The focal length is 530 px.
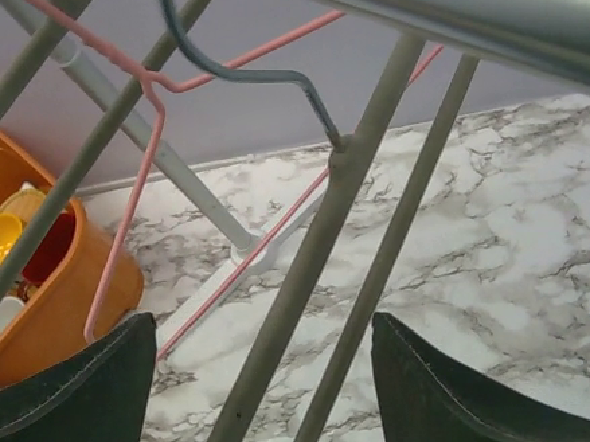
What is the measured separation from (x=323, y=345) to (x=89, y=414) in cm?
54.8

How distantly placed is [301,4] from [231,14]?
0.08 metres

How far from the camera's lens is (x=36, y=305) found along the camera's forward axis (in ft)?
1.95

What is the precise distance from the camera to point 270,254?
27.66 inches

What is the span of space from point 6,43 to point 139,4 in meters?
0.20

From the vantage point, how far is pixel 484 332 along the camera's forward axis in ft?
1.88

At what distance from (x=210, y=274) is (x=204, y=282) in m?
0.03

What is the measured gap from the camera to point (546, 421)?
0.07 metres

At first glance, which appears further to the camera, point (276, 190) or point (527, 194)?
point (276, 190)

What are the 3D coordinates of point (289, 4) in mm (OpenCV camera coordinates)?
(-6, -238, 596)

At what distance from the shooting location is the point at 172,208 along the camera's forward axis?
81.8 centimetres

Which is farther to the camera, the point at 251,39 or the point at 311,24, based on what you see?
the point at 251,39

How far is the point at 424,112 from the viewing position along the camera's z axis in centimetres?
72.5

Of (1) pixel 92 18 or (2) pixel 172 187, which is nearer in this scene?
(1) pixel 92 18

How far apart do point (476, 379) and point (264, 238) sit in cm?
61.4

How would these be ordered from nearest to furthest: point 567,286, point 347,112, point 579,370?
1. point 579,370
2. point 567,286
3. point 347,112

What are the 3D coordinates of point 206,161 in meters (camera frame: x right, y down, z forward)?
(-0.141, -0.093, 0.844)

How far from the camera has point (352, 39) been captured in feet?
2.08

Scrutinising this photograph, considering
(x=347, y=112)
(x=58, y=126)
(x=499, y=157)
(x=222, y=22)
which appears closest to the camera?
(x=222, y=22)

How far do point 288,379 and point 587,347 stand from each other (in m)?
0.32

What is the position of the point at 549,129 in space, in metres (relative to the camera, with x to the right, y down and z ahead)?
(0.314, -0.112, 0.663)

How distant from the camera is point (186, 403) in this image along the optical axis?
25.58 inches

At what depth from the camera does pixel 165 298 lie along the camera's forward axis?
739 millimetres
